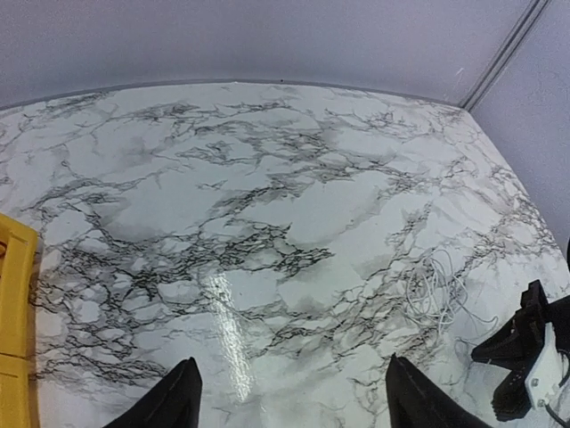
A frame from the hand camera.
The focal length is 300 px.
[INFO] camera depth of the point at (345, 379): 252 millimetres
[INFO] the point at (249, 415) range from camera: 215 millimetres
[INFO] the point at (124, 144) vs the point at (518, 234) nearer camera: The point at (124, 144)
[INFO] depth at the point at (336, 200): 367 millimetres
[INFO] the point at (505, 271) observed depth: 384 millimetres
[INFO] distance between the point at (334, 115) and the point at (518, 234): 403 millimetres
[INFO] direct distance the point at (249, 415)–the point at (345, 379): 94 millimetres
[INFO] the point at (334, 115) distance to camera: 468 millimetres
